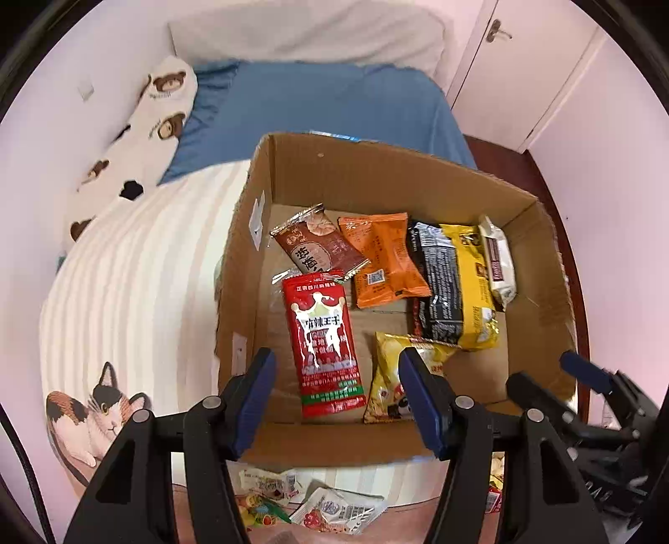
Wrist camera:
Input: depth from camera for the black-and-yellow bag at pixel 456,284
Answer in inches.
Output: 10.3 in
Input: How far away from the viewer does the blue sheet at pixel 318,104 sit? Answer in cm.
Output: 87.6 cm
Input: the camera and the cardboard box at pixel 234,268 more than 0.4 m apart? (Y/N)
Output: N
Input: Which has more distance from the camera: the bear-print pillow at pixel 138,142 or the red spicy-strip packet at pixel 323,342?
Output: the bear-print pillow
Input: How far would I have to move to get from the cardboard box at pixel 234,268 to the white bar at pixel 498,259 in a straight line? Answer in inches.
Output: 11.4 in
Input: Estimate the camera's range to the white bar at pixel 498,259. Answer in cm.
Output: 27.3 cm
